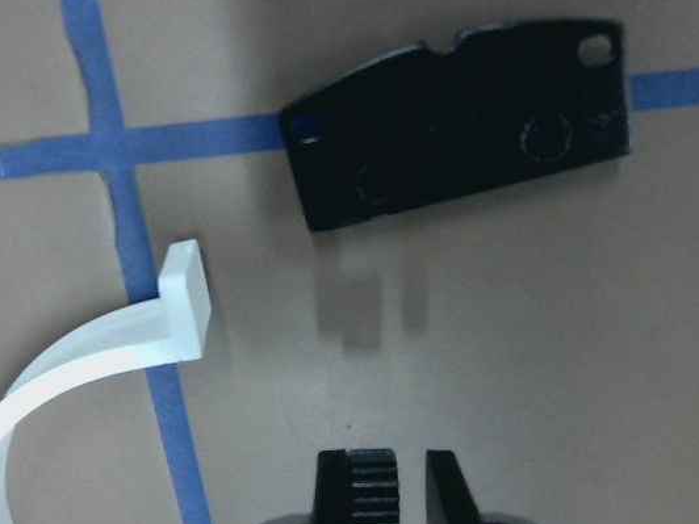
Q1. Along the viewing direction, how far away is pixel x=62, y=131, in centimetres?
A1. 16.3 centimetres.

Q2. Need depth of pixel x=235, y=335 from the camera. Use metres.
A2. 0.187 metres.

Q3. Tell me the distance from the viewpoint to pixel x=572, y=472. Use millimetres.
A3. 212 millimetres.

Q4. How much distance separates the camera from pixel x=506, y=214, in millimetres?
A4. 178 millimetres.

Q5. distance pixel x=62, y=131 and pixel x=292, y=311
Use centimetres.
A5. 8.1 centimetres.

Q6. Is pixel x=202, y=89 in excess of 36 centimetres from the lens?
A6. No.

